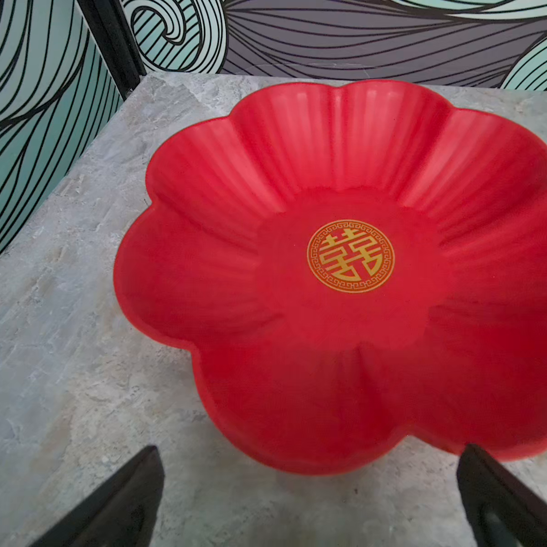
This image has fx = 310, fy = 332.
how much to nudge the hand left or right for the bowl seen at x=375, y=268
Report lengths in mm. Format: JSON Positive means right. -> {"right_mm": 47}
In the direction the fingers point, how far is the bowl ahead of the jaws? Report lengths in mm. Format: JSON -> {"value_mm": 127}
